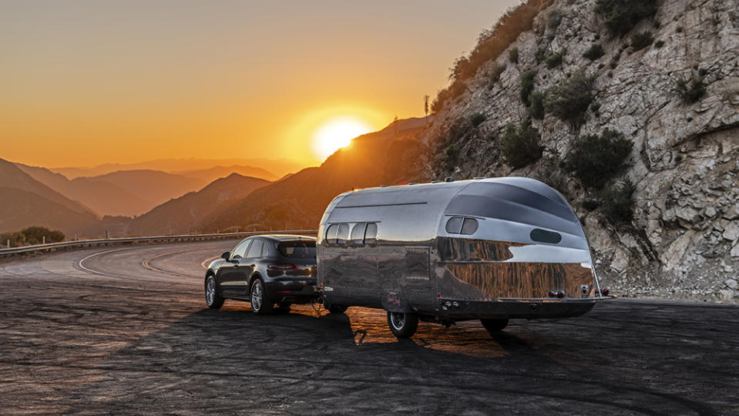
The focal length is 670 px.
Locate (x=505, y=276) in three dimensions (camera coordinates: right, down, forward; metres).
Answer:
(2.16, 1.10, 10.72)

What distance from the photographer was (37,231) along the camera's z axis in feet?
216

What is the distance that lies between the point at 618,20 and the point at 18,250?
35149 millimetres

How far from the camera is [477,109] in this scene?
143ft

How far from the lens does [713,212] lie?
2352cm

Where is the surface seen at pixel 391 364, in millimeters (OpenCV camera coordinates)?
(313, 2278, 9797)

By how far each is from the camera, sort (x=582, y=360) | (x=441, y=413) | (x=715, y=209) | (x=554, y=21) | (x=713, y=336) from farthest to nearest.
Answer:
(x=554, y=21) → (x=715, y=209) → (x=713, y=336) → (x=582, y=360) → (x=441, y=413)

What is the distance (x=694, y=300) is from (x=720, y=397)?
13215 millimetres

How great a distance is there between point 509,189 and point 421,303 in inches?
95.7

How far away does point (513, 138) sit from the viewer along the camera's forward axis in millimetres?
34406

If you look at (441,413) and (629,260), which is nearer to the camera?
(441,413)

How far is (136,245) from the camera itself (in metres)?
51.4

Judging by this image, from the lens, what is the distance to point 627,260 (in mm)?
24922

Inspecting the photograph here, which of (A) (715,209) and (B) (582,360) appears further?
(A) (715,209)

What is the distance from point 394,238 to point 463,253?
1.61 m

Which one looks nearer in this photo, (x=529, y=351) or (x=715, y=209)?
(x=529, y=351)

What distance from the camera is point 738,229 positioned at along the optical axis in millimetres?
22641

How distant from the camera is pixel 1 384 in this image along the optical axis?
27.9 ft

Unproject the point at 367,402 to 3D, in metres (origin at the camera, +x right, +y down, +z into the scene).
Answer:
(-0.02, 2.16, 7.49)

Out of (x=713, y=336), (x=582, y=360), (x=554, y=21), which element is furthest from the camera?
(x=554, y=21)

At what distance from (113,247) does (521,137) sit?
99.3ft

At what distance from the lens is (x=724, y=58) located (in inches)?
1039

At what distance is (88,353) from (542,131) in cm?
2746
